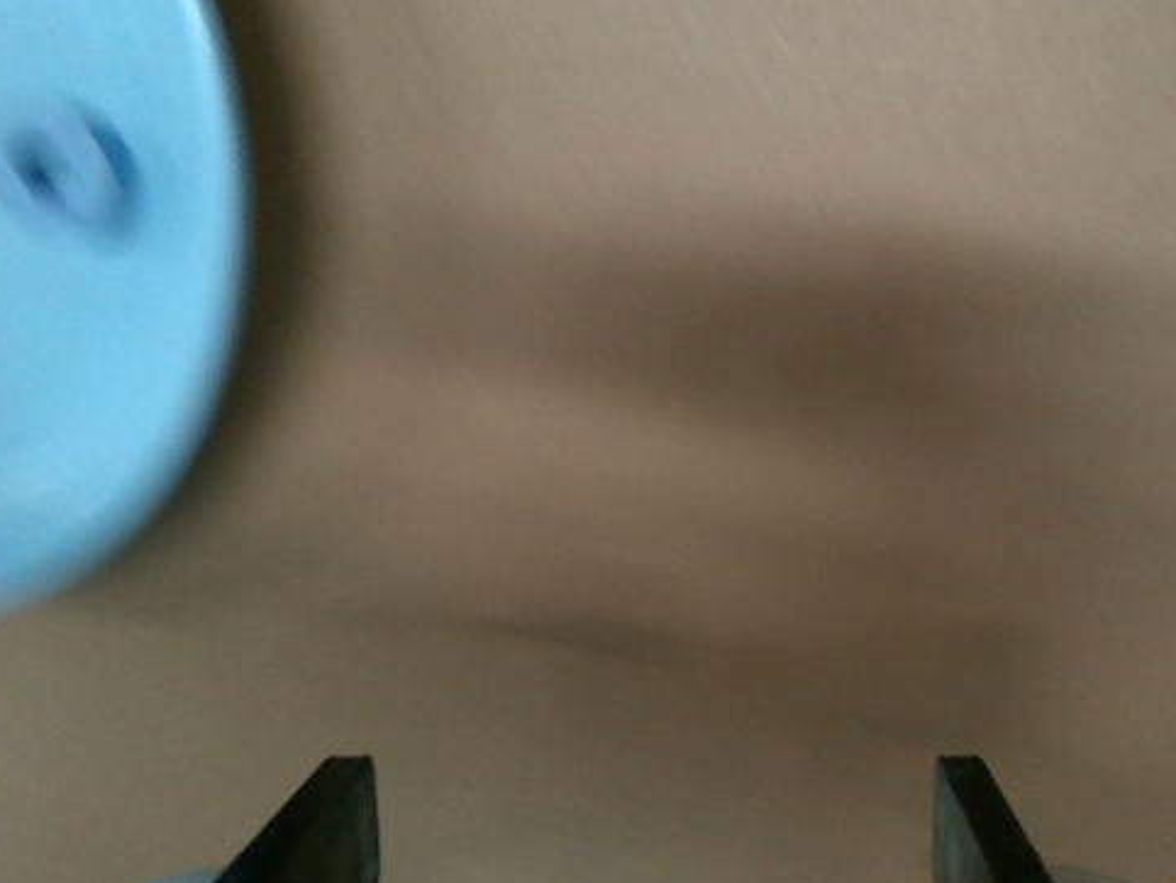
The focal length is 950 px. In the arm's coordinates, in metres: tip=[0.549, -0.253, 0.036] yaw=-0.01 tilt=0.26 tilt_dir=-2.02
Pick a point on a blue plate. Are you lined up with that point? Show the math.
Blue plate: at (84, 113)
Where the gripper would land: (691, 644)
Offset right in the picture ≈ -0.113 m
Offset up in the picture ≈ 0.112 m
Picture right, in the arm's axes = (cos(yaw), sin(yaw)) = (cos(-0.01), sin(-0.01)) = (1.000, -0.010)
Picture up, in the arm's axes = (-sin(yaw), cos(yaw)) = (0.010, 1.000)
Move = offset right × picture right + offset up × picture up = -0.113 × (1.000, -0.010) + 0.112 × (0.010, 1.000) = (-0.112, 0.113) m
Goal = tip + move = (0.549, -0.253) + (-0.112, 0.113) = (0.437, -0.140) m
Distance to move = √((-0.112)² + 0.113²) = 0.159 m
Lined up (within 0.02 m)? 0.159 ≥ 0.02, so no
